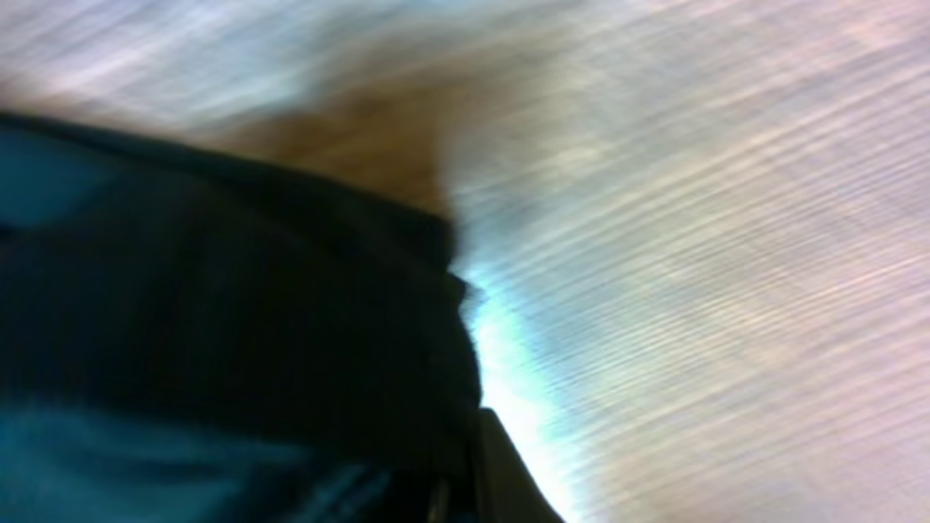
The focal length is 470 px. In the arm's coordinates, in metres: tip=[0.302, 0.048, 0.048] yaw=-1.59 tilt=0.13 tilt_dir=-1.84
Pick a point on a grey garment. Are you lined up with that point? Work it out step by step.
Grey garment: pixel (224, 488)
Where the gripper would land: (439, 305)
Offset right in the picture ≈ -0.074 m
Offset up in the picture ≈ -0.065 m
Picture right, in the arm's axes = (cos(yaw), sin(yaw)) = (cos(-1.59), sin(-1.59)) = (-0.019, -1.000)
Picture up, in the arm's axes = (-sin(yaw), cos(yaw)) = (1.000, -0.019)
Move = offset right × picture right + offset up × picture up = -0.074 × (-0.019, -1.000) + (-0.065) × (1.000, -0.019) = (-0.064, 0.075) m
Target = tip + move = (0.302, 0.048) + (-0.064, 0.075) = (0.238, 0.123) m
Distance to move = √((-0.064)² + 0.075²) = 0.099 m
Lined up (within 0.02 m)? 0.099 ≥ 0.02, so no
